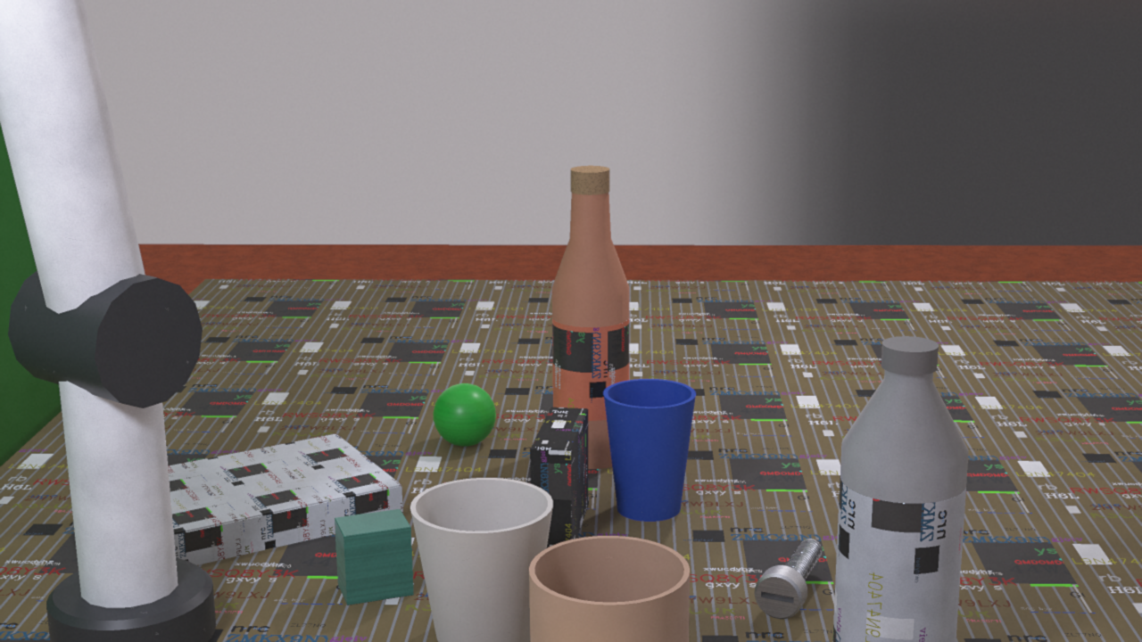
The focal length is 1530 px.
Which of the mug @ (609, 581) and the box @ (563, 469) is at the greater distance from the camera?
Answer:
The box.
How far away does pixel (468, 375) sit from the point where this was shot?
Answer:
About 55.9 in.
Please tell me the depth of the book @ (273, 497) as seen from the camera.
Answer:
About 42.2 in.
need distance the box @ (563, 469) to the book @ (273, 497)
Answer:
About 8.3 in.
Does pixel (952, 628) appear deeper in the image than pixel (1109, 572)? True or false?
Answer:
False.
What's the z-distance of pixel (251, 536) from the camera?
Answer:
About 41.0 in.
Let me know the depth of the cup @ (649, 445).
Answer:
About 42.0 in.
